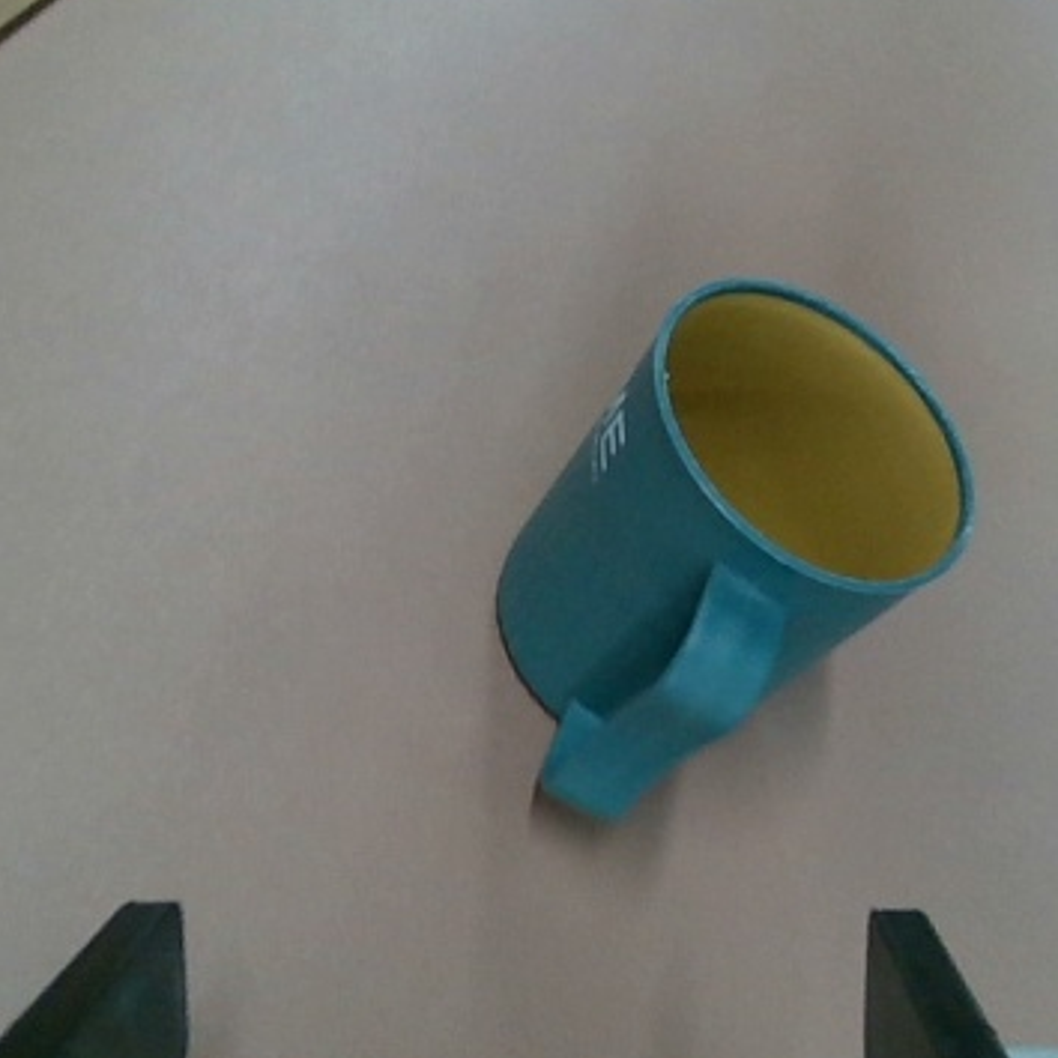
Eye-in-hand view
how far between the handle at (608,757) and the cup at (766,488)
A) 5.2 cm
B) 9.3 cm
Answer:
B) 9.3 cm
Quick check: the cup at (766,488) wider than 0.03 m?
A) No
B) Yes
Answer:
B) Yes
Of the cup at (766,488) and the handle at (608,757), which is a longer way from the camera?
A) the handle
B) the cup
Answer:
B) the cup
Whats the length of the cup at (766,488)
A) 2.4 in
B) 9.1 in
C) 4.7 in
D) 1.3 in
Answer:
C) 4.7 in
